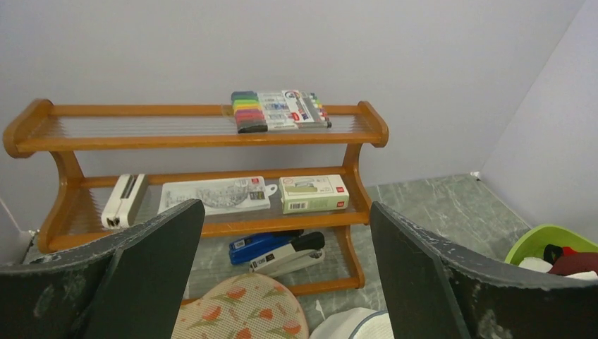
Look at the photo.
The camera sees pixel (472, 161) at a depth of 0.909 metres.
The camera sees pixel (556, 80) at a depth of 0.726 metres.
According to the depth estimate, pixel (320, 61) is 0.573 metres from the camera.
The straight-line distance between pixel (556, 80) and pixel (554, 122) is 0.099 metres.
